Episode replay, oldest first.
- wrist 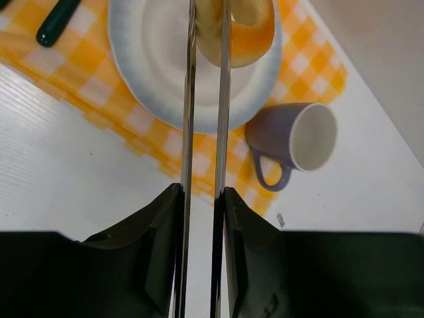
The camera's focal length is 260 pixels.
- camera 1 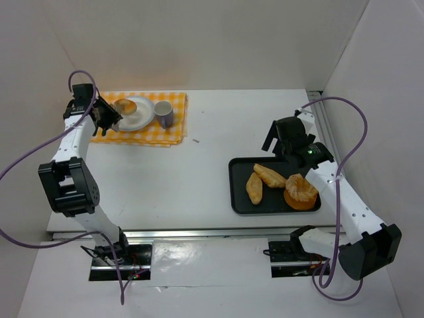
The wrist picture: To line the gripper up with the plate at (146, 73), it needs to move 6.1 cm to the left.
